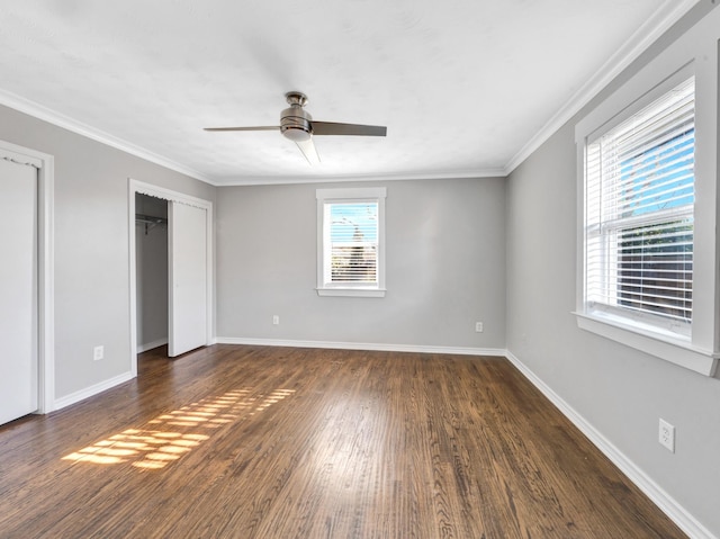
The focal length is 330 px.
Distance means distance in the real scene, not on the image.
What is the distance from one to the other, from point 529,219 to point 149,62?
11.2 feet

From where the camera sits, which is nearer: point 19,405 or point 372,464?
point 372,464

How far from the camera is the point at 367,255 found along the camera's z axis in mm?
4574

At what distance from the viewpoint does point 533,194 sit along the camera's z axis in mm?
3277

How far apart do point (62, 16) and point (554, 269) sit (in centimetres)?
358

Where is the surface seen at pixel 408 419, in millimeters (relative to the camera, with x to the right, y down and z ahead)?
(378, 1156, 2535)

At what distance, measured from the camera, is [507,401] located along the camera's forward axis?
287 cm

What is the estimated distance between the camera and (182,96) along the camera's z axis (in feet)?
7.75

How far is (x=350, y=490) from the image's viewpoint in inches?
68.5

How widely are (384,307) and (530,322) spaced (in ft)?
5.93

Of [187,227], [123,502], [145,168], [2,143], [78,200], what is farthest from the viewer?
[187,227]

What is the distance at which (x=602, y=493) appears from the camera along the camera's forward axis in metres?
1.71

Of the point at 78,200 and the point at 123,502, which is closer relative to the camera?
the point at 123,502

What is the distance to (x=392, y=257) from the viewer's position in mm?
4473

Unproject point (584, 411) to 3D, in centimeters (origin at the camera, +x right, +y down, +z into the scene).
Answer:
(160, 101, 234)

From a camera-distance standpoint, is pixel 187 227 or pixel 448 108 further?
pixel 187 227

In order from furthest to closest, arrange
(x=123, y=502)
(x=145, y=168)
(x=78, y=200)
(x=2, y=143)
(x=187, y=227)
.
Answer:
(x=187, y=227) > (x=145, y=168) > (x=78, y=200) > (x=2, y=143) > (x=123, y=502)

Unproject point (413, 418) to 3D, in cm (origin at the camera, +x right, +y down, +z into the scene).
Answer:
(42, 116, 255)

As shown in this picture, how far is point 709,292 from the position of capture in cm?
134

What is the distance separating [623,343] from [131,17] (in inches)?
124

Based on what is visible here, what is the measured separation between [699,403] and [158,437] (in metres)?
3.04

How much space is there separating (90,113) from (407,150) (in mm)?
2798

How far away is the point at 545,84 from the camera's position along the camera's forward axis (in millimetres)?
2219
